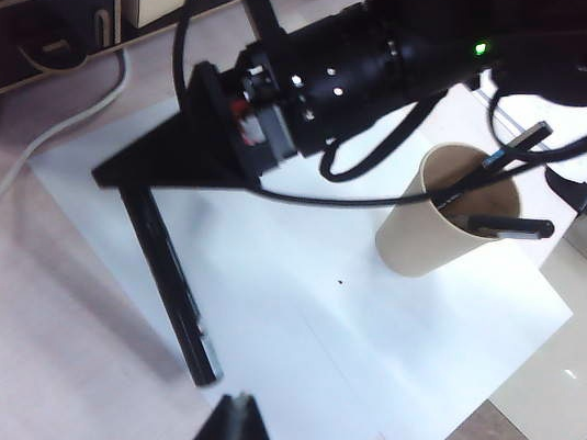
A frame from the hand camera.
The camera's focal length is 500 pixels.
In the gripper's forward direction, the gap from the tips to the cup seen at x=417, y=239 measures 22.8 centimeters.
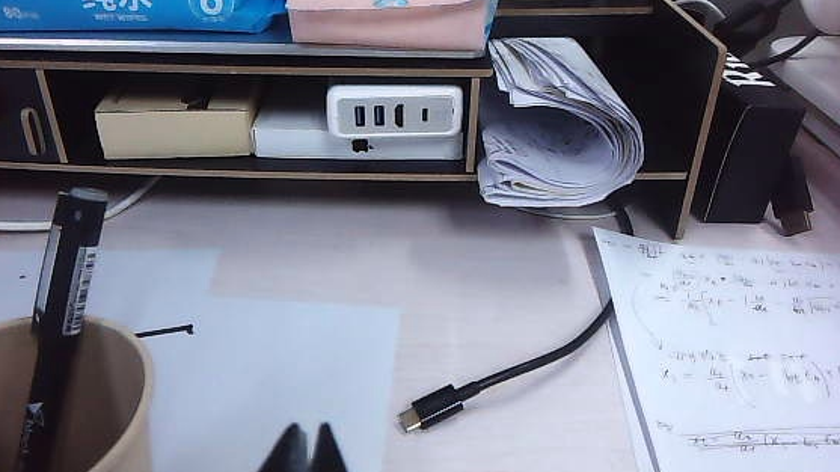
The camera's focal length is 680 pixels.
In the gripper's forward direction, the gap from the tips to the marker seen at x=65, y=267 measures 9.3 centimeters.
